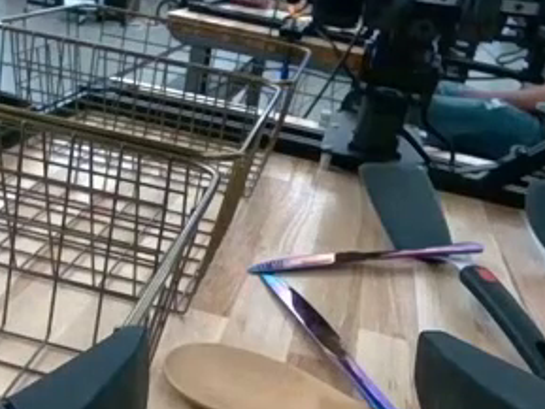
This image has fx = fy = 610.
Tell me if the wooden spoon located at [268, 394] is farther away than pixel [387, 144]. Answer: No.
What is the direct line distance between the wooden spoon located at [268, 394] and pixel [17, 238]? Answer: Around 24.3 cm, point to point.
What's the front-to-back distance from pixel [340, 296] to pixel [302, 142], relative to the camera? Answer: 32.2 cm farther.
